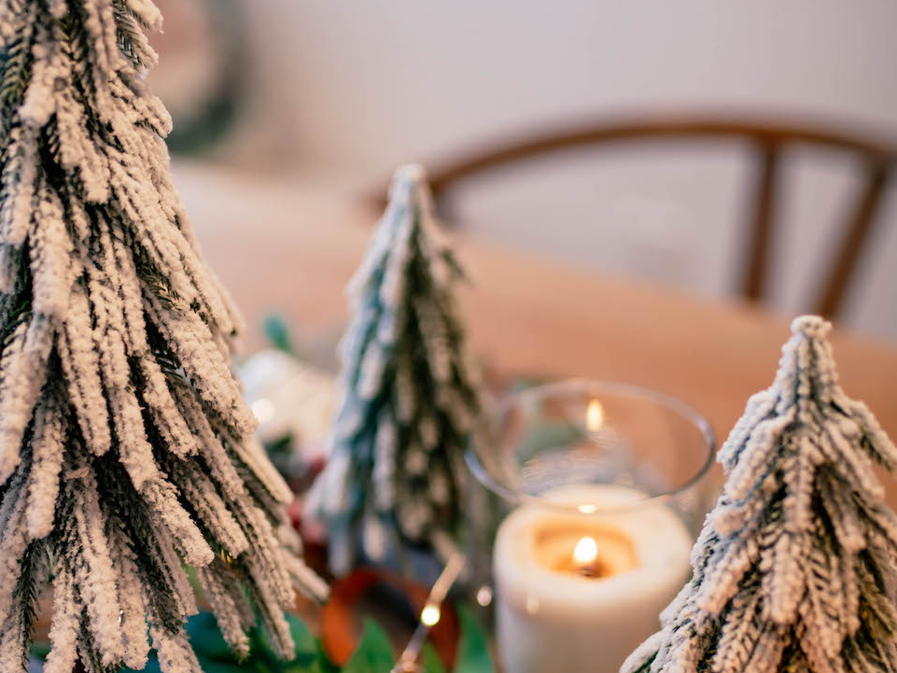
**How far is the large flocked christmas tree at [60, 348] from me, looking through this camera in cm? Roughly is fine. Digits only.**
49

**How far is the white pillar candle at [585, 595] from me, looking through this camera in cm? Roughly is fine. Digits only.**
58

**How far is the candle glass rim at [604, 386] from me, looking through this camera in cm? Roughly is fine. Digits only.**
66

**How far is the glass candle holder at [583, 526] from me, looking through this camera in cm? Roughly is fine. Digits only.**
61

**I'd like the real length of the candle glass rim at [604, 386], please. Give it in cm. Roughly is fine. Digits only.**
9

